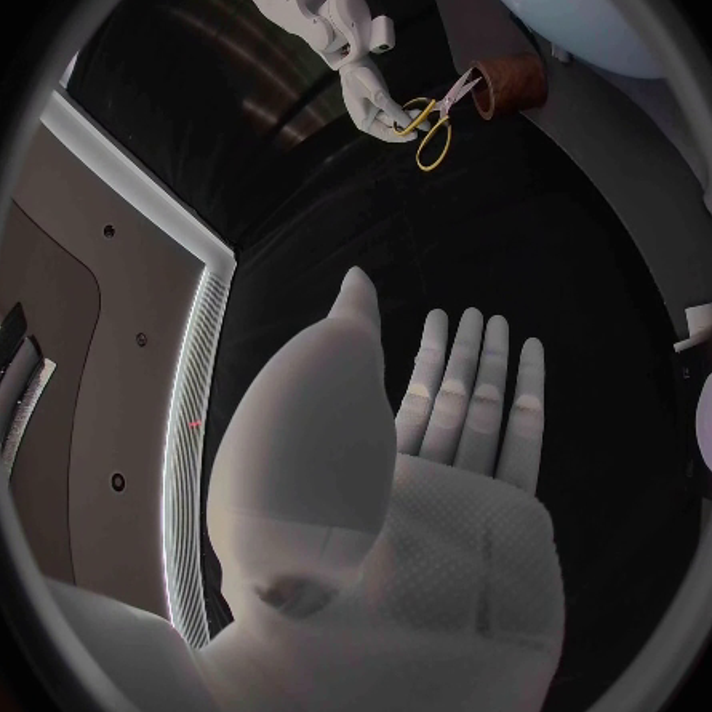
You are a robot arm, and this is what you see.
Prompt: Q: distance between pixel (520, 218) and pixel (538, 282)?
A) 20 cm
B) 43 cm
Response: A)

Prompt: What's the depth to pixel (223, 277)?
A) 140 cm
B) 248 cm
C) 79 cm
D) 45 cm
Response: A)

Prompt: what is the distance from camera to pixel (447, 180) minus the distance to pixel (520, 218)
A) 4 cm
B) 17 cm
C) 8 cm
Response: B)

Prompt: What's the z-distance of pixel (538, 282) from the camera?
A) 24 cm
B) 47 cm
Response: B)

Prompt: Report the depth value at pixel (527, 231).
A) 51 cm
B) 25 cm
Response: A)

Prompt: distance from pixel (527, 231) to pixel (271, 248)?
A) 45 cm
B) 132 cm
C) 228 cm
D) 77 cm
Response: B)

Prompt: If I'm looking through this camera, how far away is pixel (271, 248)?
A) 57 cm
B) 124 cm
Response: B)

